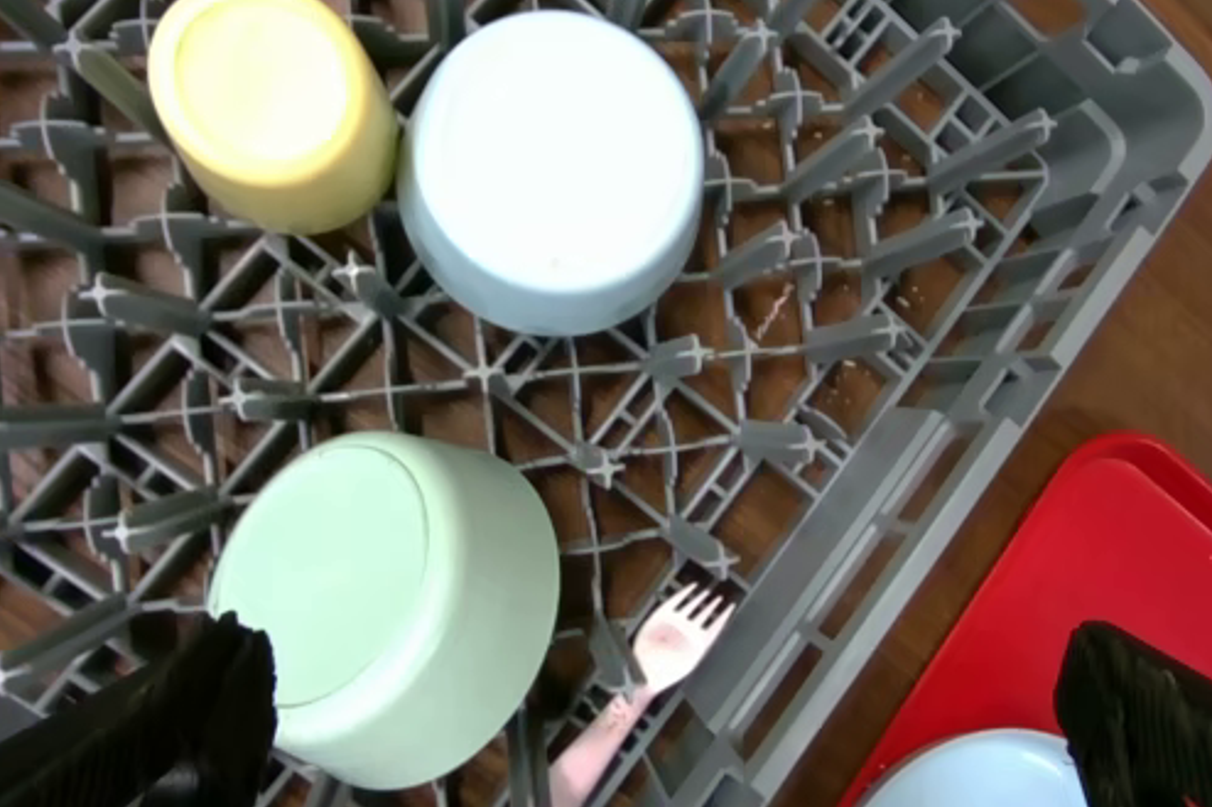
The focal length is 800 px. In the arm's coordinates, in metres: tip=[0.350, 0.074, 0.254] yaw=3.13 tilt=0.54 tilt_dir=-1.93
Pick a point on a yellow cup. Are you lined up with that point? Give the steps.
Yellow cup: pixel (263, 82)
Spot straight below the gripper: (554, 511)
Error right in the image: about -0.085 m
Error up in the image: about 0.124 m
Image right, in the arm's axes = (cos(yaw), sin(yaw)) = (cos(3.13), sin(3.13)) = (-1.000, 0.012)
Image up, in the arm's axes = (-sin(yaw), cos(yaw)) = (-0.012, -1.000)
Move = error right * image right + error up * image up = -0.085 * (-1.000, 0.012) + 0.124 * (-0.012, -1.000) = (0.084, -0.125) m
New position = tip + move = (0.350, 0.074) + (0.084, -0.125) = (0.434, -0.051) m
Distance to move = sqrt(0.084^2 + (-0.125)^2) = 0.151 m
Lined up (within 0.02 m)? 0.151 >= 0.02, so no
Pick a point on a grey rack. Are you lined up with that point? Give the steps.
Grey rack: pixel (962, 114)
Spot straight below the gripper: (554, 511)
Error right in the image: about 0.200 m
Error up in the image: about 0.184 m
Image right, in the arm's axes = (cos(yaw), sin(yaw)) = (cos(3.13), sin(3.13)) = (-1.000, 0.012)
Image up, in the arm's axes = (-sin(yaw), cos(yaw)) = (-0.012, -1.000)
Move = error right * image right + error up * image up = 0.200 * (-1.000, 0.012) + 0.184 * (-0.012, -1.000) = (-0.202, -0.182) m
New position = tip + move = (0.350, 0.074) + (-0.202, -0.182) = (0.148, -0.108) m
Distance to move = sqrt((-0.202)^2 + (-0.182)^2) = 0.272 m
Lined up (within 0.02 m)? 0.272 >= 0.02, so no
